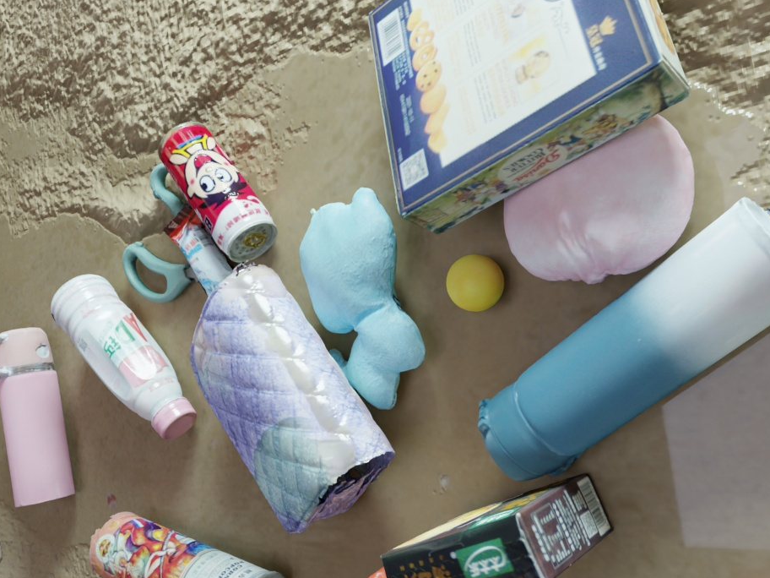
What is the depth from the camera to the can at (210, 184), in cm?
69.6
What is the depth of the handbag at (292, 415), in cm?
62.9
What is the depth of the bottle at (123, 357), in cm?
78.2
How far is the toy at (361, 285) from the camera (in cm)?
60.5
